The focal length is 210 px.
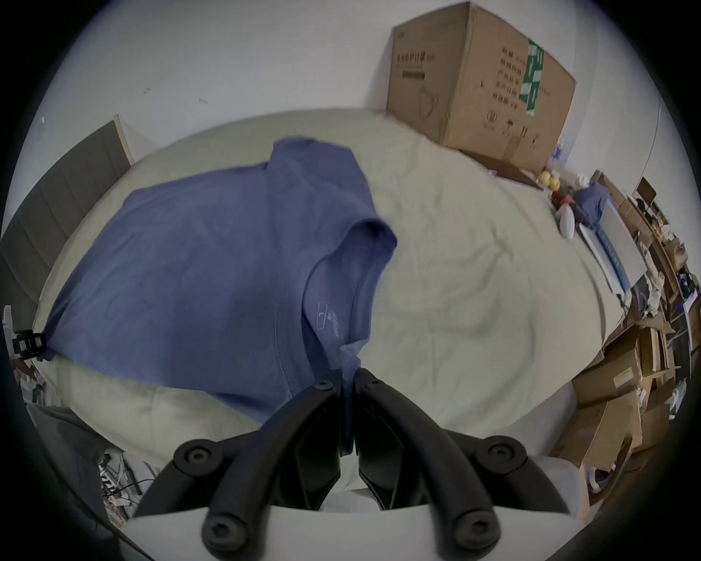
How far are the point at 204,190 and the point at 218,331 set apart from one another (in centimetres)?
25.6

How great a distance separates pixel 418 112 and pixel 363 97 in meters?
0.424

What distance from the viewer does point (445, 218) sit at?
260 mm

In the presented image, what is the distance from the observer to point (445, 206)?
0.278 meters

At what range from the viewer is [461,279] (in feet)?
0.666

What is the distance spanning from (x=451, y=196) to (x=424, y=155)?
0.593ft

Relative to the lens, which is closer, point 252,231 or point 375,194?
point 252,231

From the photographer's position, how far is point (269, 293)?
0.584 ft

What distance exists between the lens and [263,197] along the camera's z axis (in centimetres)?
25.2

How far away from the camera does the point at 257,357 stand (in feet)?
0.484

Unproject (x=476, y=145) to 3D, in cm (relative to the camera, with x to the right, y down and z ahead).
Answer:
(38.3, -41.3, 46.8)

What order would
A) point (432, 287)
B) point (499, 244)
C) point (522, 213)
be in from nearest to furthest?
point (432, 287) → point (499, 244) → point (522, 213)

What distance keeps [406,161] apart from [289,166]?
8.96 inches

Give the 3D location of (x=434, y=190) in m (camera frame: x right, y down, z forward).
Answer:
(0.138, -0.148, 0.302)

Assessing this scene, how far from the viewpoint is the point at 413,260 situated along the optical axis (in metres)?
0.213

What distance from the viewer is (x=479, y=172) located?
1.262ft

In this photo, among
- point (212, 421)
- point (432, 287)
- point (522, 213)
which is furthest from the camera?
point (522, 213)

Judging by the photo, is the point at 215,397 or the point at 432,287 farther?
the point at 432,287

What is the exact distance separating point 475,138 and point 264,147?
23.09 inches

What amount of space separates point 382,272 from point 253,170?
0.283m

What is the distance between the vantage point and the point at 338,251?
0.612ft

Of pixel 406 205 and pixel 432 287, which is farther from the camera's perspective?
pixel 406 205

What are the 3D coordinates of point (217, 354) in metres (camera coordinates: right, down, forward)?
(-0.112, 0.061, 0.144)
